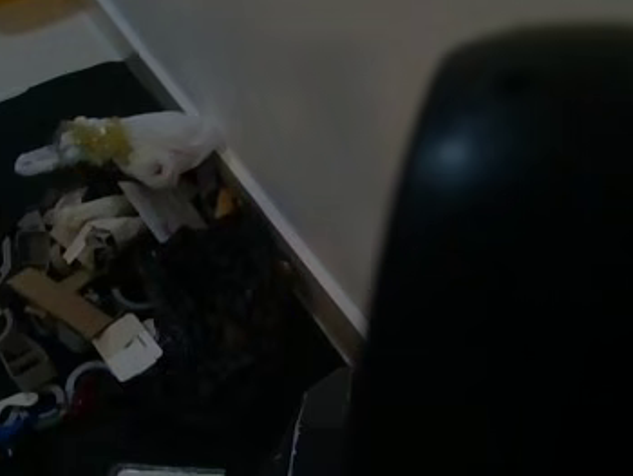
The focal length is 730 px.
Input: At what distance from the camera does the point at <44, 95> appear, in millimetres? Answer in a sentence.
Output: The estimated depth of the point at <44, 95> from the camera is 1285 mm.
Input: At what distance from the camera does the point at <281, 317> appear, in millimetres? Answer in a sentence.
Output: The estimated depth of the point at <281, 317> from the camera is 867 mm.
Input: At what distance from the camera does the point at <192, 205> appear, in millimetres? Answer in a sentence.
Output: The estimated depth of the point at <192, 205> from the camera is 994 mm.
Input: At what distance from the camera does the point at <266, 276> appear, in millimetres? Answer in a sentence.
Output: The estimated depth of the point at <266, 276> from the camera is 876 mm.
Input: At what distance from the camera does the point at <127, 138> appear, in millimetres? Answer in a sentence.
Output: The estimated depth of the point at <127, 138> from the camera is 962 mm.
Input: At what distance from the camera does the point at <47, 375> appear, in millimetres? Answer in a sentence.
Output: The estimated depth of the point at <47, 375> from the camera is 887 mm.
